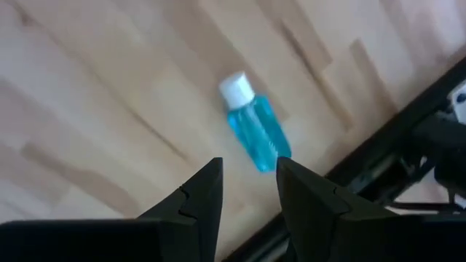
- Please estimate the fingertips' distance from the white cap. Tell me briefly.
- About 3.3 inches straight-line.
